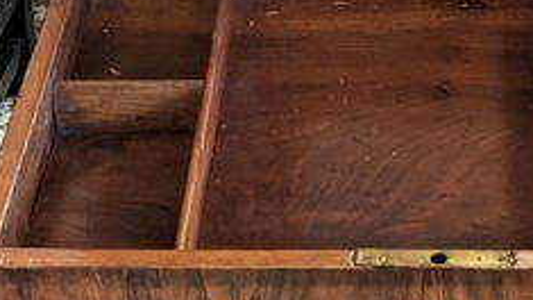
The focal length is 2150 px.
The physical length of the brass hardware located at (436, 260) comes to roughly 0.3 feet.
The brass hardware located at (436, 260) sits 4.3 feet from the camera.
